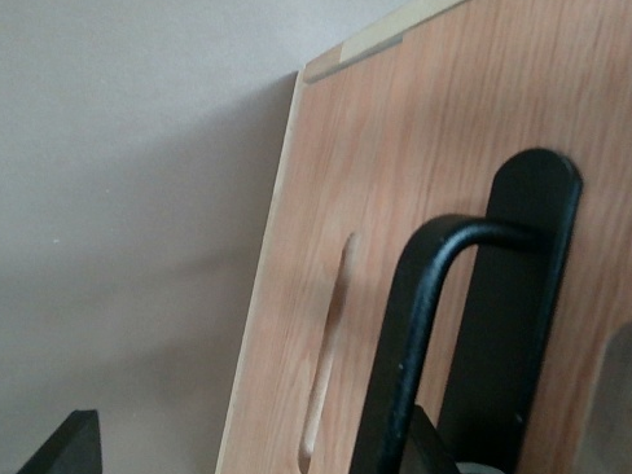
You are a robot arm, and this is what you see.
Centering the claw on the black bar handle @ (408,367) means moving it 0.04 m to the right and 0.03 m up.
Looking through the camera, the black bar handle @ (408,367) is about 0.12 m away.
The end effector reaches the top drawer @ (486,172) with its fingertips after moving 0.08 m to the right, 0.07 m up and 0.00 m forward.
